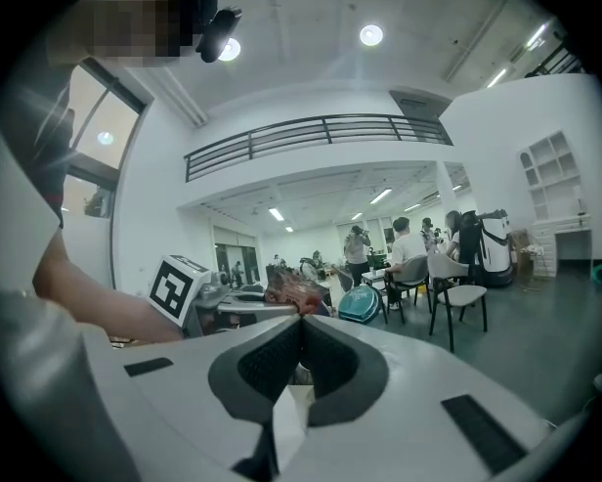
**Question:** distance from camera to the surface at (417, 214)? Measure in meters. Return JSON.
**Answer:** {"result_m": 5.944}

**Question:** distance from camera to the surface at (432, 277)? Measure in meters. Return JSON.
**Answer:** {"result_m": 1.079}

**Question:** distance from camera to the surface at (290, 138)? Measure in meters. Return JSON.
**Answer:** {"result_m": 2.676}

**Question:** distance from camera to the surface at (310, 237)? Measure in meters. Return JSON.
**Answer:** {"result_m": 6.039}

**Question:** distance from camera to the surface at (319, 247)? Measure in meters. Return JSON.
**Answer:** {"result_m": 6.008}

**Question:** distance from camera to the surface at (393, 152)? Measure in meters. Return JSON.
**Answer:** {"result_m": 2.351}

